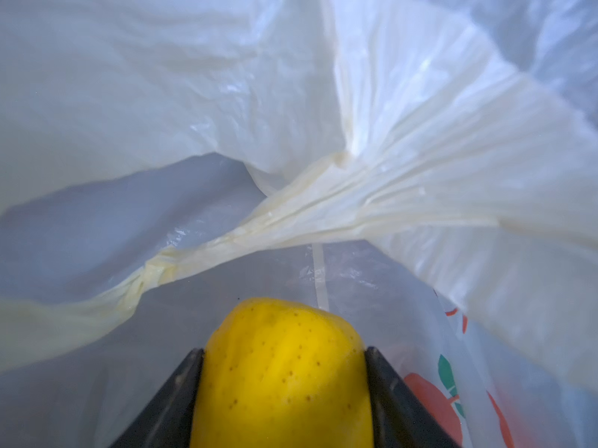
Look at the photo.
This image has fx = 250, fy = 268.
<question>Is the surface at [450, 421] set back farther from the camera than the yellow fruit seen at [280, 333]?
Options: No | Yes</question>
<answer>Yes</answer>
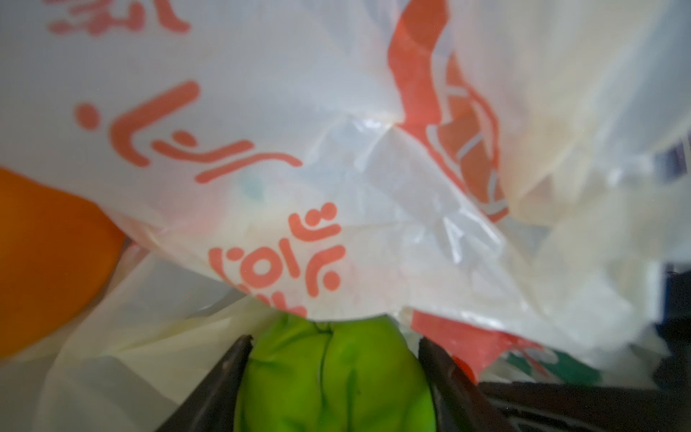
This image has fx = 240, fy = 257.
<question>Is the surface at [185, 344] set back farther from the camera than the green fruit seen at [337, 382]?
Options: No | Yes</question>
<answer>Yes</answer>
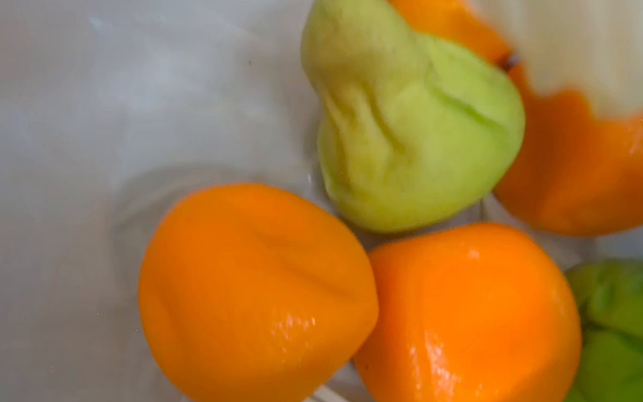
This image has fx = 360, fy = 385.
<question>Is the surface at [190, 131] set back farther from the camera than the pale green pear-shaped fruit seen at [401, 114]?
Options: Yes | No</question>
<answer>Yes</answer>
